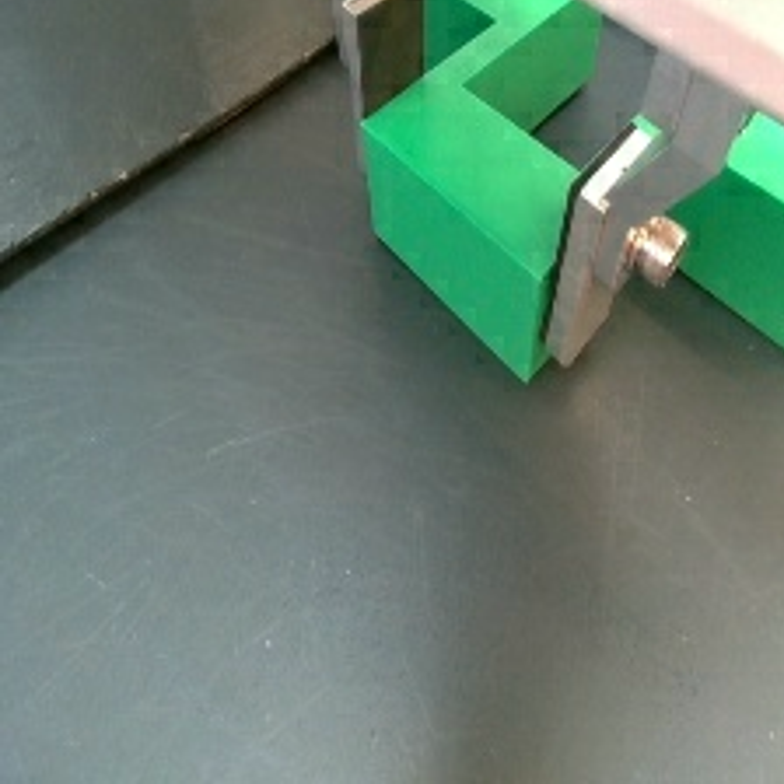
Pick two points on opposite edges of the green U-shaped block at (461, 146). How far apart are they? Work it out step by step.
Physical size: about 5.9 cm
Edges: (364, 130), (567, 165)
Size in the image = sqrt((567 - 364)^2 + (165 - 130)^2) = 206 px
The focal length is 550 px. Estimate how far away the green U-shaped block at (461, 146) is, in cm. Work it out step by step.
Depth = focal length * physical size / size in the image = 550 * 5.9 / 206 = 15.8 cm
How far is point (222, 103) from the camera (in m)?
0.192
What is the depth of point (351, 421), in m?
0.136
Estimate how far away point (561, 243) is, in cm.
12.7
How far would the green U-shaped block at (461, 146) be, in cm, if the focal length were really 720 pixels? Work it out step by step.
Depth = focal length * physical size / size in the image = 720 * 5.9 / 206 = 20.6 cm
